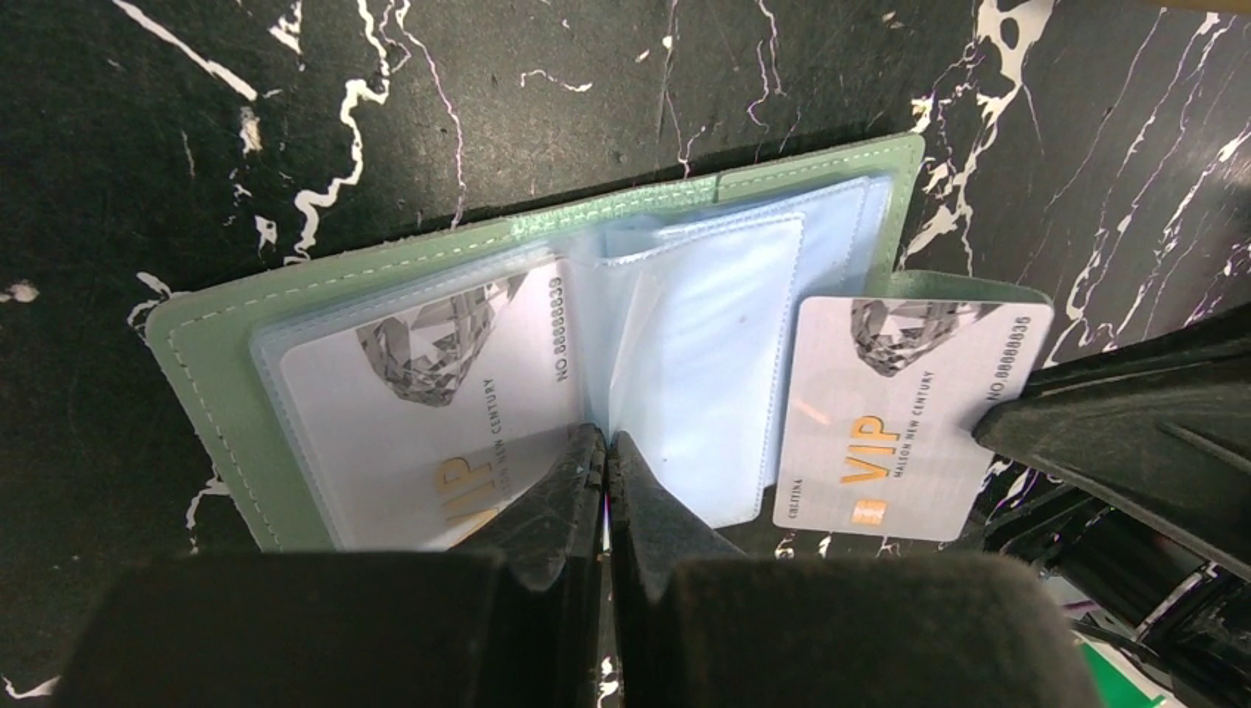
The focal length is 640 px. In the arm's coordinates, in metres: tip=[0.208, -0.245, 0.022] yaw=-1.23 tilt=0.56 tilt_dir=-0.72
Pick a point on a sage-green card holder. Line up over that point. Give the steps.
Sage-green card holder: pixel (222, 384)
Where the gripper would land: (591, 420)
Gap right in the image ≈ -0.068 m
Gap up in the image ≈ 0.039 m
Image right, in the arm's axes = (cos(yaw), sin(yaw)) = (cos(-1.23), sin(-1.23)) = (0.334, -0.942)
Image up, in the arm's axes = (-sin(yaw), cos(yaw)) = (0.942, 0.334)
Move = gap right · image right + gap up · image up = -0.068 · (0.334, -0.942) + 0.039 · (0.942, 0.334) = (0.014, 0.077) m
New position = tip + move = (0.208, -0.245) + (0.014, 0.077) = (0.222, -0.168) m
Distance to move = √(0.014² + 0.077²) = 0.078 m
Lined up already (within 0.02 m)? 0.078 ≥ 0.02, so no
